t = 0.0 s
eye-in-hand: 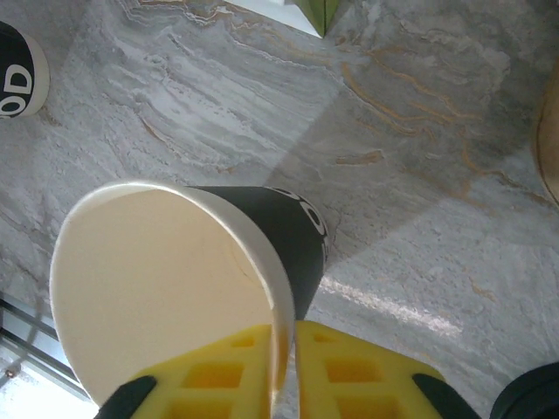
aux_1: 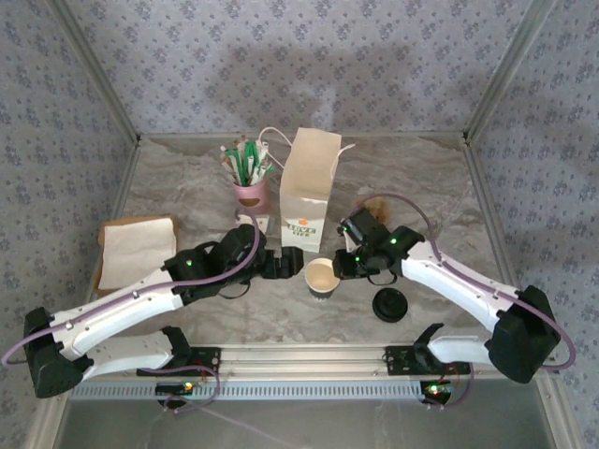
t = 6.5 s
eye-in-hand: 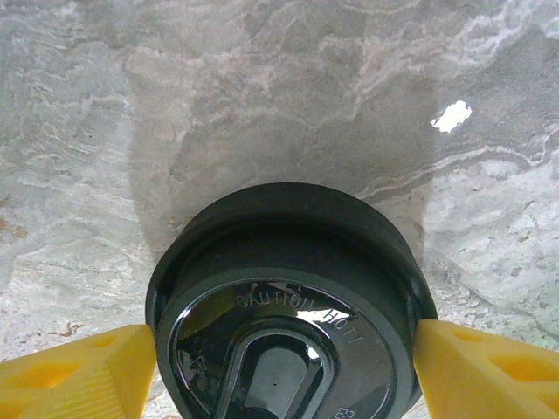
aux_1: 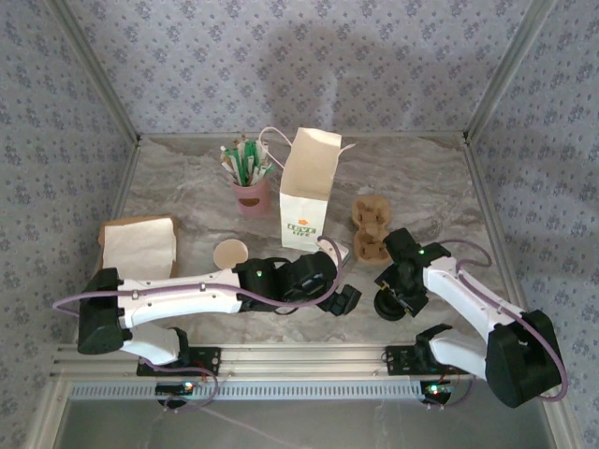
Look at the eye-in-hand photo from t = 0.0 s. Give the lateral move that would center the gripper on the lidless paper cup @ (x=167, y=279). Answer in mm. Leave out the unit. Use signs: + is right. -51
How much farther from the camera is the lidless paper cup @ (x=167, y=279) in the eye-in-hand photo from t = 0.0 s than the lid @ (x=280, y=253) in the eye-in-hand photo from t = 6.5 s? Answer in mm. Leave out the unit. 66
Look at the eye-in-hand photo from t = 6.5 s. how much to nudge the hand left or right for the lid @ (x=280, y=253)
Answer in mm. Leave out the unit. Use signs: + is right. -1
